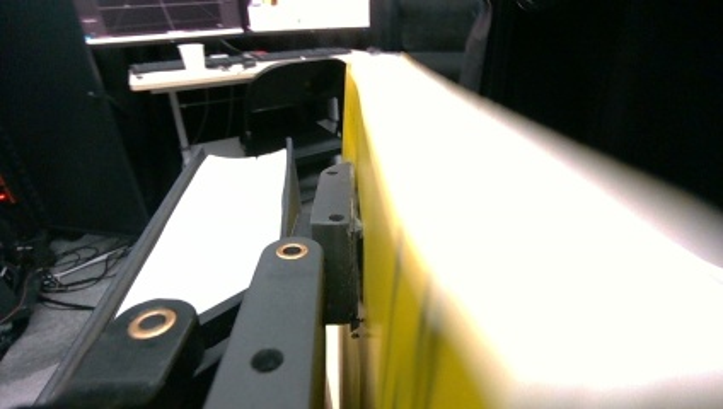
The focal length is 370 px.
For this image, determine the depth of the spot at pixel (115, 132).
1.271 metres.
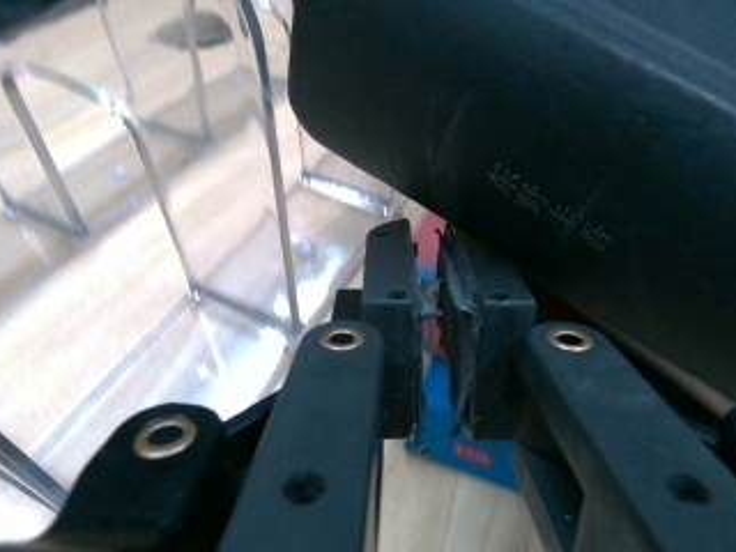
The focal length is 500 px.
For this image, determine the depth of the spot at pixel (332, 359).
0.069 metres.
